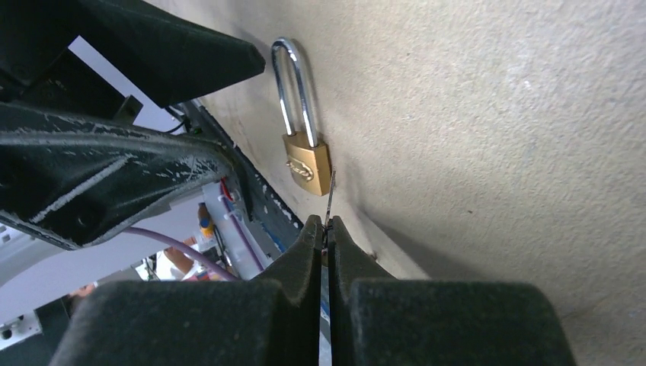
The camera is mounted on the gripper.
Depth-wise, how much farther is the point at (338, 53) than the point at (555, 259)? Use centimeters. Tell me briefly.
About 4 centimeters.
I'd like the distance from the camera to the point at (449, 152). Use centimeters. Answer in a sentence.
I'd say 10 centimeters.
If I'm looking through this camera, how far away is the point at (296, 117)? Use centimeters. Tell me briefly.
Approximately 17 centimeters.
